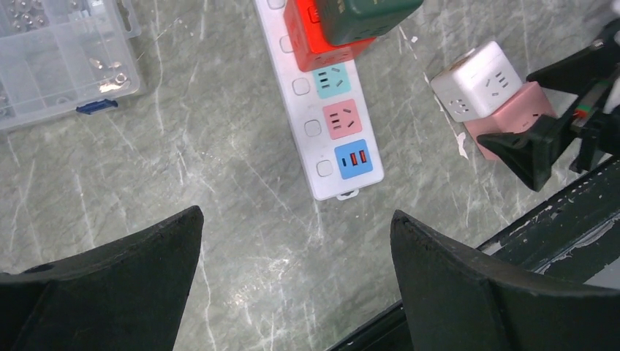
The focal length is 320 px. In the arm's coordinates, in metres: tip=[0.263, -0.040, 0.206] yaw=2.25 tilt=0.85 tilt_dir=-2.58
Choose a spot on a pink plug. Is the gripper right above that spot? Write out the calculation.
Pink plug: at (515, 116)
Where the gripper would land: (279, 185)
Offset right in the picture ≈ 0.233 m
Offset up in the picture ≈ 0.073 m
Picture right, in the arm's axes = (cos(yaw), sin(yaw)) = (cos(2.25), sin(2.25)) = (-0.628, 0.778)
Picture up, in the arm's axes = (-sin(yaw), cos(yaw)) = (-0.778, -0.628)
Move = offset right × picture right + offset up × picture up = 0.233 × (-0.628, 0.778) + 0.073 × (-0.778, -0.628) = (-0.203, 0.135) m
New position = tip + move = (0.263, -0.040) + (-0.203, 0.135) = (0.060, 0.095) m
Distance to move = √((-0.203)² + 0.135²) = 0.244 m
Lined up (within 0.02 m)? 0.244 ≥ 0.02, so no
